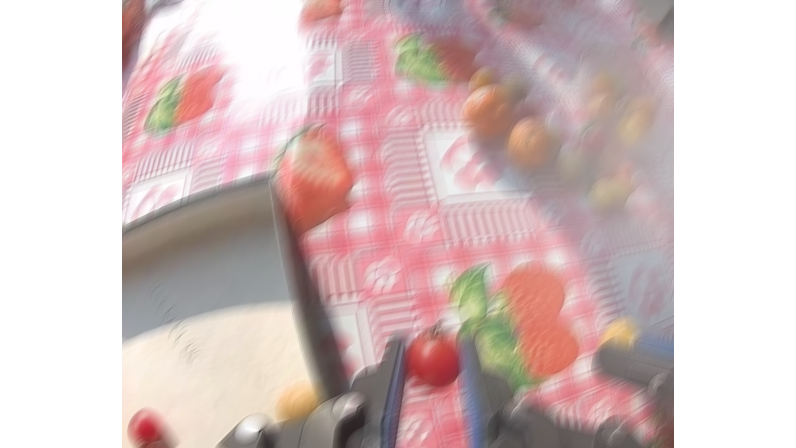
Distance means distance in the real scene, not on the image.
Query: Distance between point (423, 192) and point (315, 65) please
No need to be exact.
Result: ~16 cm
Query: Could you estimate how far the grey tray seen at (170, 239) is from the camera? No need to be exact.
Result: ~18 cm
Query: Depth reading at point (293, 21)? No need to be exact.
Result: ~29 cm
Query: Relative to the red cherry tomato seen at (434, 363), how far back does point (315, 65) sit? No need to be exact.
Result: ~16 cm
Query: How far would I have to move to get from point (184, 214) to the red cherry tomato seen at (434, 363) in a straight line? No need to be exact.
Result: ~17 cm
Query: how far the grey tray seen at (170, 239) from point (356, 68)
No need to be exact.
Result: ~20 cm
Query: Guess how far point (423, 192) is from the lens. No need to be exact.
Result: ~21 cm
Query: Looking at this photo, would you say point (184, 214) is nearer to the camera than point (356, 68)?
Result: yes
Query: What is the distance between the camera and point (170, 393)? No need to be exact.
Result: ~14 cm
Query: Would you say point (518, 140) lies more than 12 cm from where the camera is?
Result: yes
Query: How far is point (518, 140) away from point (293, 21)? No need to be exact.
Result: ~27 cm
